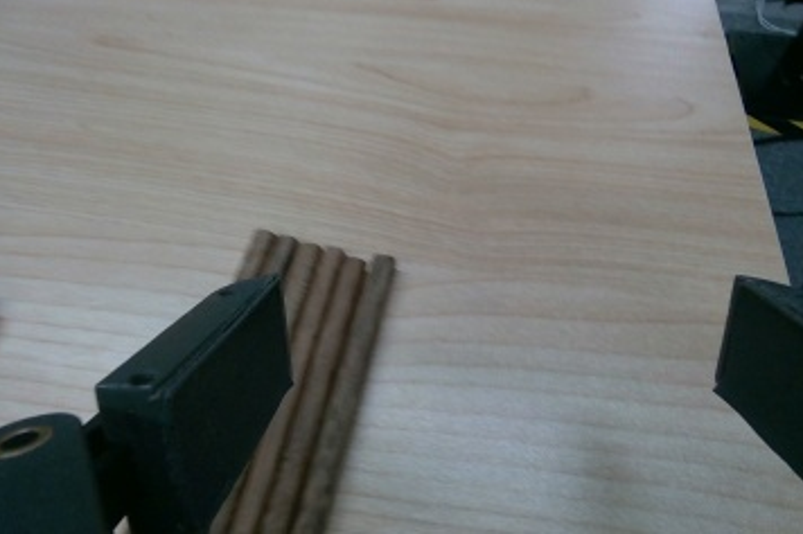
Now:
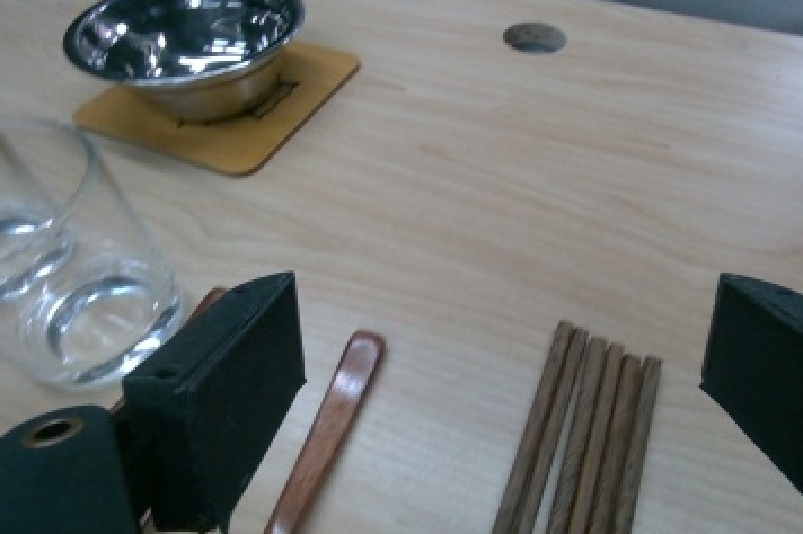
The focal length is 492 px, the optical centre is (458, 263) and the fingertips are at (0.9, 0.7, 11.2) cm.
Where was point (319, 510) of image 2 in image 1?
out of view
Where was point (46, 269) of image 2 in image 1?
out of view
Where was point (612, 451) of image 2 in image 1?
[309, 396]
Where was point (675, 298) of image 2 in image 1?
[428, 176]
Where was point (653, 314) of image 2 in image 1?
[395, 201]
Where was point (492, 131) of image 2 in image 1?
[203, 8]
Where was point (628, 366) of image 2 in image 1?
[345, 274]
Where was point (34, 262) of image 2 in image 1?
out of view
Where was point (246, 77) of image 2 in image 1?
out of view
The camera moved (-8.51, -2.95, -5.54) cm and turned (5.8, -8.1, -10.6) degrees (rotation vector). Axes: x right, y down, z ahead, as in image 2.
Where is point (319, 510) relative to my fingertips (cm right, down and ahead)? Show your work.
Match in image 1: out of view, so can't triangulate
Depth ≈ 17.6 cm
Right of the camera = (x - centre x) × depth / focal length = (319 - 458) × 17.6 / 492 = -5.0 cm
Down from the camera = (y - centre y) × depth / focal length = (510 - 263) × 17.6 / 492 = 8.8 cm
From the fingertips = (right, down, depth) - fingertips = (-5.0, 8.8, 17.6) - (0.9, 0.7, 11.2) = (-5.9, 8.1, 6.4) cm
Between the fingers? no
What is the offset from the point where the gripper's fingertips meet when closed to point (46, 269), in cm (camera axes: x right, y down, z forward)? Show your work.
Match in image 1: out of view, so can't triangulate
Depth ≈ 15.1 cm
Right of the camera ≈ -12.8 cm
Down from the camera ≈ 0.2 cm
From the fingertips = (right, down, depth) - fingertips = (-12.8, 0.2, 15.1) - (0.9, 0.7, 11.2) = (-13.7, -0.5, 3.9) cm
Between the fingers? no
